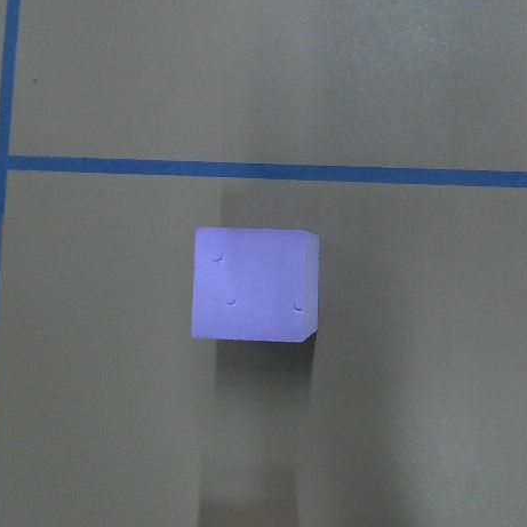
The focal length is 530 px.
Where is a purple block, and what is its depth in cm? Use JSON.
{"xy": [256, 276], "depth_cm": 28.3}
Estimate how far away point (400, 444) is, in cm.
33.4
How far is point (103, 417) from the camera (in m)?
0.35
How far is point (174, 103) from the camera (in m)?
0.35
